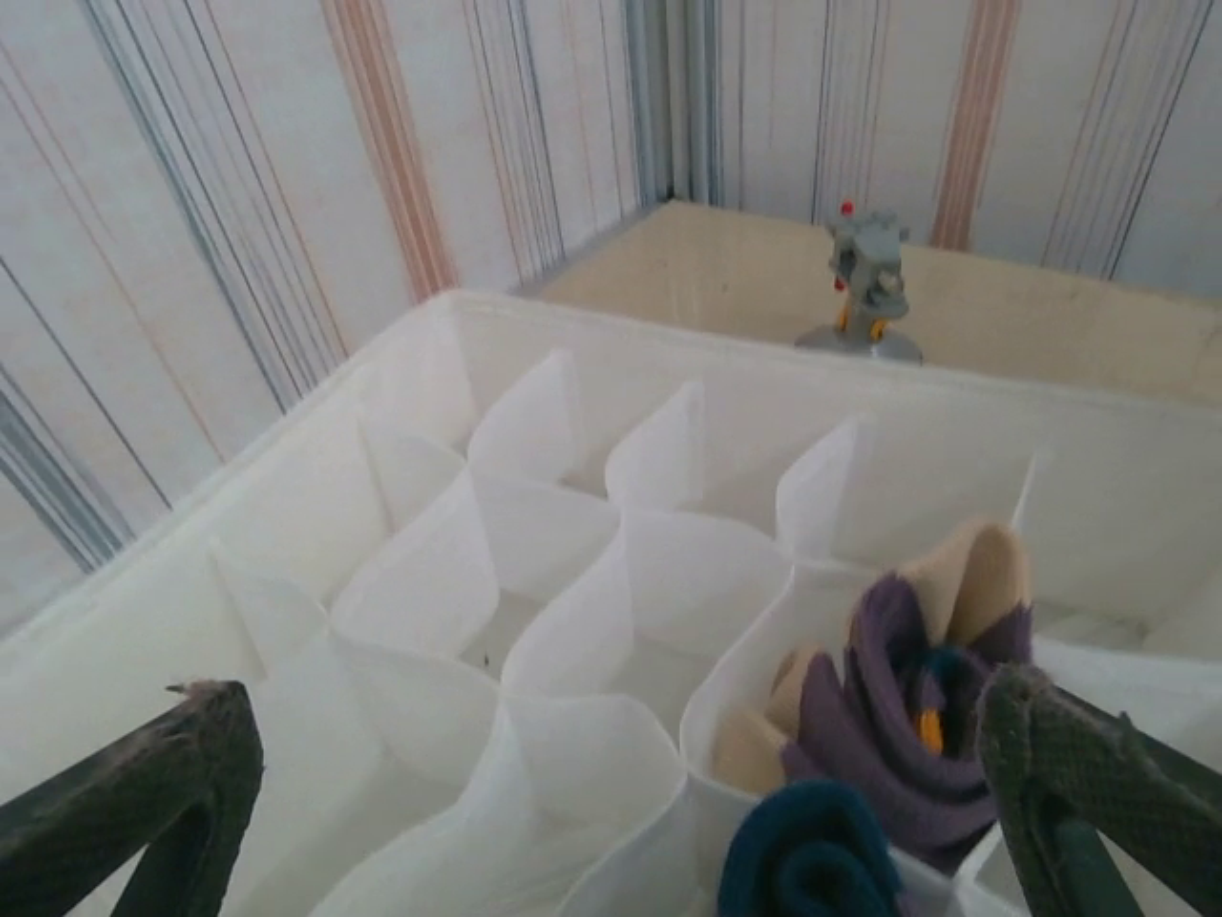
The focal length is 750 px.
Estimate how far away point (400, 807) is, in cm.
26.3
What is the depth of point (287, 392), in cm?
46.6
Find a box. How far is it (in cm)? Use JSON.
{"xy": [575, 354], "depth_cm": 32.9}
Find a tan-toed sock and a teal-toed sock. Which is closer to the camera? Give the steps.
Tan-toed sock: pixel (917, 698), depth ≈ 18.1 cm
Teal-toed sock: pixel (810, 860), depth ≈ 14.5 cm
Comparison: 14.5 < 18.1
Closer to the camera: teal-toed sock
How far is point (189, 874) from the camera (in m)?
0.079
